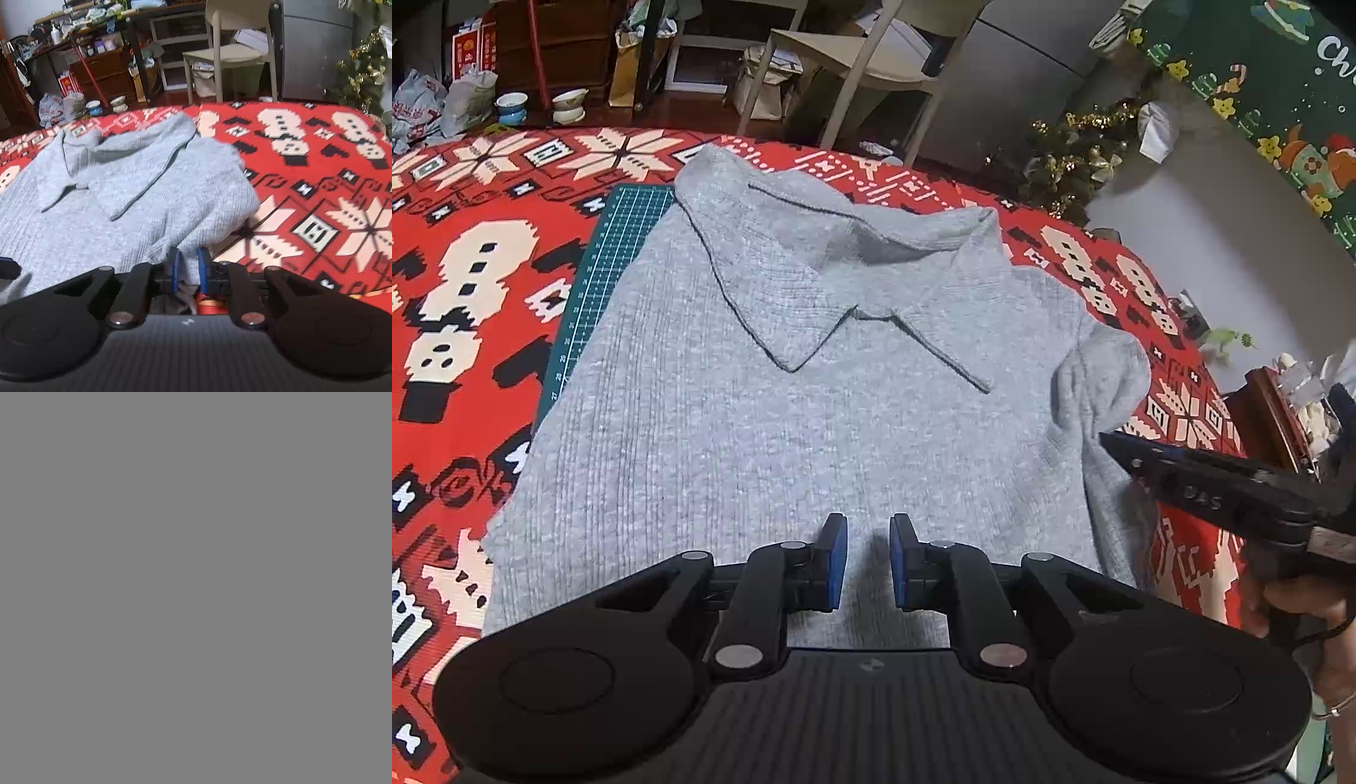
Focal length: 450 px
Please report the distance between the lens and the grey knit sweater at 815,392.
Answer: 209 millimeters or so.
depth of the spot at pixel 1185,248 relative to the spot at pixel 788,420, how much more
Answer: 837 millimeters, approximately.
the depth at the green cutting mat at 615,259?
Answer: Maybe 207 millimeters.
Which sits further from the lens, the spot at pixel 664,536 or the spot at pixel 953,387?
Answer: The spot at pixel 953,387.
